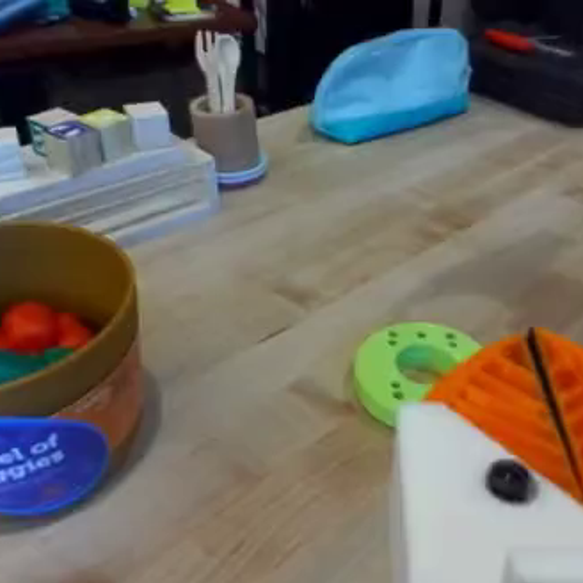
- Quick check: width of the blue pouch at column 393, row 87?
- 10.0 centimetres
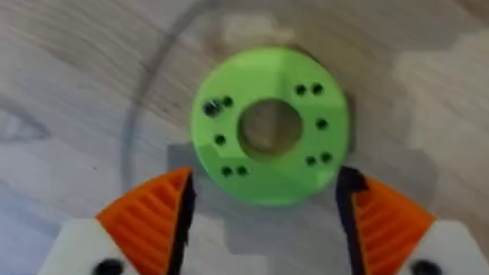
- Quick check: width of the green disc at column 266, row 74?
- 8.6 centimetres
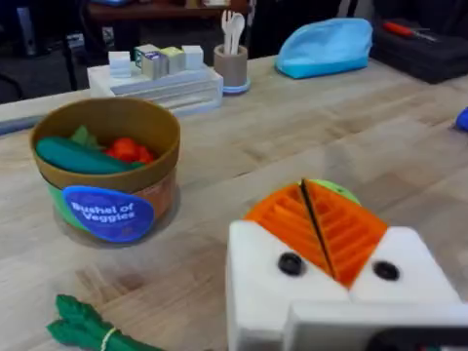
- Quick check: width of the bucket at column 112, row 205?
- 11.9 centimetres
